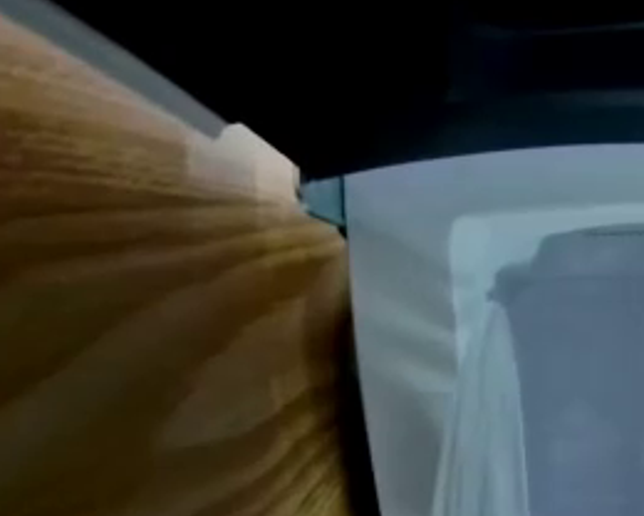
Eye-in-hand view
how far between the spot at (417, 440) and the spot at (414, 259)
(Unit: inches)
Looks like 1.8 inches.
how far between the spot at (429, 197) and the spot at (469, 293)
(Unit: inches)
Looks like 1.2 inches.
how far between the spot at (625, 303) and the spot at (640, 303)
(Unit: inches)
Looks like 0.5 inches.
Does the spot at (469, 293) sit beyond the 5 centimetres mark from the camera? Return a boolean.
True
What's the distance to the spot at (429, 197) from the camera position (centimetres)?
That's 8.8 centimetres.
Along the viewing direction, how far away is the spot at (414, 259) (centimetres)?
Around 8.9 centimetres.
